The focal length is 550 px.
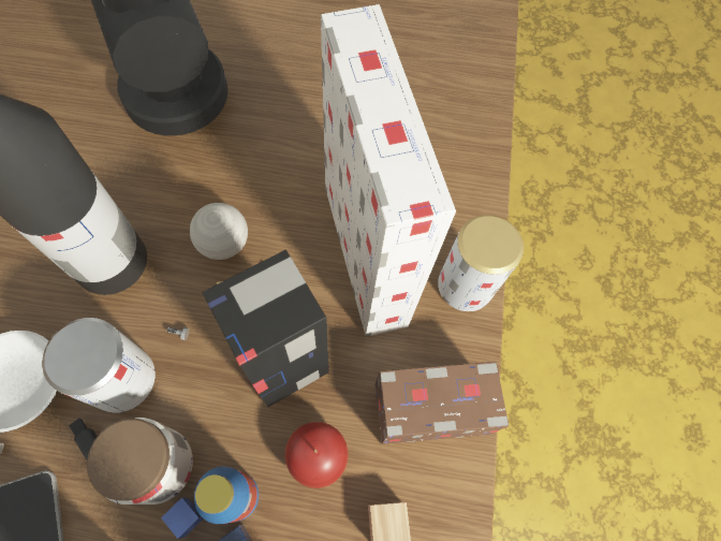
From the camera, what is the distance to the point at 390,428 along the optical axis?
1.734 feet

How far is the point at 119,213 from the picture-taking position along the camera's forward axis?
1.907ft

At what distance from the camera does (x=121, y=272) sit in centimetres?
61.3

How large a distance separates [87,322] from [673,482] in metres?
1.430

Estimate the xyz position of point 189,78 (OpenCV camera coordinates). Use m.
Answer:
(-0.209, -0.233, 0.666)

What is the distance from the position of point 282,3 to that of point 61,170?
1.685 feet

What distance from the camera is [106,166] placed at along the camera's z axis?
70.9 cm

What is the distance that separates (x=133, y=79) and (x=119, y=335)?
30.7 cm

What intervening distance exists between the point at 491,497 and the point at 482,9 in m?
0.688

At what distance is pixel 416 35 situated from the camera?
0.819 m

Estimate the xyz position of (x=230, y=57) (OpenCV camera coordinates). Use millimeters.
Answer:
(-188, -307, 789)

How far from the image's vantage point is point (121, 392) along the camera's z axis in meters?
0.535

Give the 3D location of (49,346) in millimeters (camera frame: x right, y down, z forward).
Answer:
(-289, 70, 504)

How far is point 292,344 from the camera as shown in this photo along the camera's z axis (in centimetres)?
44.6

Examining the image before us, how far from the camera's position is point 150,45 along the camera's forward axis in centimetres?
60.2

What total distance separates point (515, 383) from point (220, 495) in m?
1.142

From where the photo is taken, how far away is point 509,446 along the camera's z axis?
1405mm
